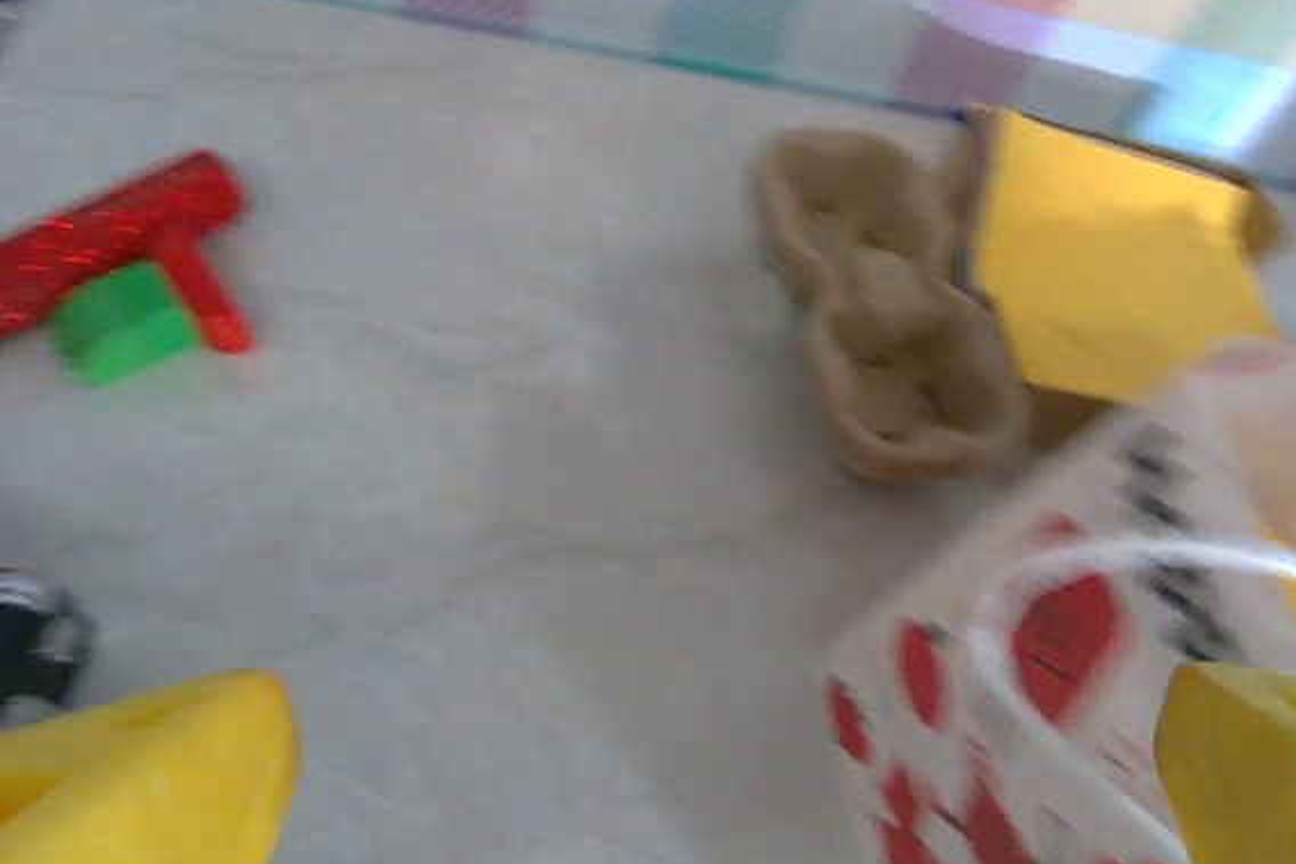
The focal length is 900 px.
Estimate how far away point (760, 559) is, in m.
0.435
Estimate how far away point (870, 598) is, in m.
0.437
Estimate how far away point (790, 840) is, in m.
0.370
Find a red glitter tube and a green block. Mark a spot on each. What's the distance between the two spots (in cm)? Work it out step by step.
Red glitter tube: pixel (190, 194), depth ≈ 43.1 cm
Green block: pixel (124, 320), depth ≈ 39.5 cm
Offset in the image plane ≈ 6.4 cm
Depth offset = 43.1 - 39.5 = 3.6 cm
Total distance = sqrt(offset in the image plane^2 + depth offset^2) = sqrt(6.4^2 + 3.6^2) = 7.3 cm
